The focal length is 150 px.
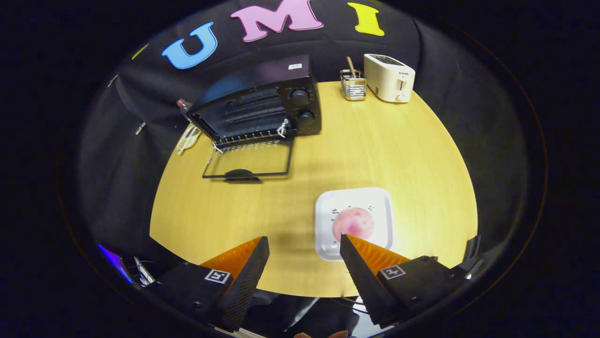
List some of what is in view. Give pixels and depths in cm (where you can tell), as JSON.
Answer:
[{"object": "wire holder", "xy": [353, 85]}, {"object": "white square plate", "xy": [354, 222], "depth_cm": 26.5}, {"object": "white toaster", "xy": [389, 77], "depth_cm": 34.9}, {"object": "black toaster oven", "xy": [263, 105]}]

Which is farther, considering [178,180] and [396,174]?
[178,180]

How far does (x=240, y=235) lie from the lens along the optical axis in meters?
0.292

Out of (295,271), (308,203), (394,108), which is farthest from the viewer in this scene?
(394,108)

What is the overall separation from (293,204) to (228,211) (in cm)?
17.5

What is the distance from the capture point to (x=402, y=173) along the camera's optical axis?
30.5 cm

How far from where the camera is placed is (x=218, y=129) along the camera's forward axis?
1.346 ft

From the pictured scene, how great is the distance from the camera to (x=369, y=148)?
0.367 meters

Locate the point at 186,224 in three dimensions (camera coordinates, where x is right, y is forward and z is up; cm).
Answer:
(-36.5, 33.0, -18.9)

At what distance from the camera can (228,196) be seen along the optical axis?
0.363 meters

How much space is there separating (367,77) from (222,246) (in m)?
0.819

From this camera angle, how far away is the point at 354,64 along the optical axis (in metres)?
0.557

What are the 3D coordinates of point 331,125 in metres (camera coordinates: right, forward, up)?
(0.085, 0.446, 0.165)

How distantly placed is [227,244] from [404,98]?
783mm

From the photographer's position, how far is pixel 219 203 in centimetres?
35.7

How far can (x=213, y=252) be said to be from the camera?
270 mm

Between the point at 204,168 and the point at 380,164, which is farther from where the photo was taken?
the point at 204,168

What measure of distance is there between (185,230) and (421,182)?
2.208 ft
